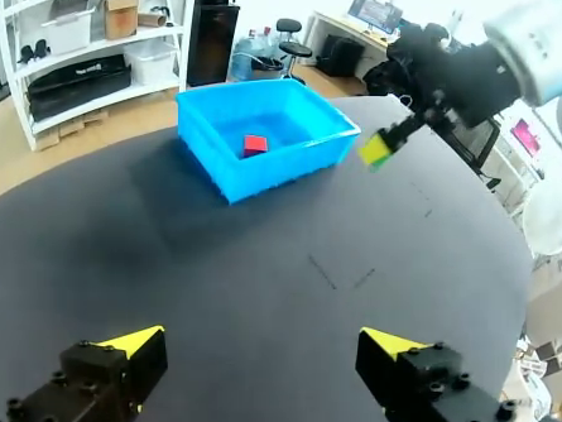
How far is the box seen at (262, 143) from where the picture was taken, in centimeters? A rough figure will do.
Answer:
35 centimeters
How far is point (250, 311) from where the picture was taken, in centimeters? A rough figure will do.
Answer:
25 centimeters
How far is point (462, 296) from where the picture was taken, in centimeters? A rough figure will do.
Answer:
34 centimeters
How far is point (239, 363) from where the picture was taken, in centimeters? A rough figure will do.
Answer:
21 centimeters
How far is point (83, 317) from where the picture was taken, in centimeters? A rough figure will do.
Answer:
19 centimeters
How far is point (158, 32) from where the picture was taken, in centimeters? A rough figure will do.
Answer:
118 centimeters
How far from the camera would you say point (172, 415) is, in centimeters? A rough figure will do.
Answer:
16 centimeters
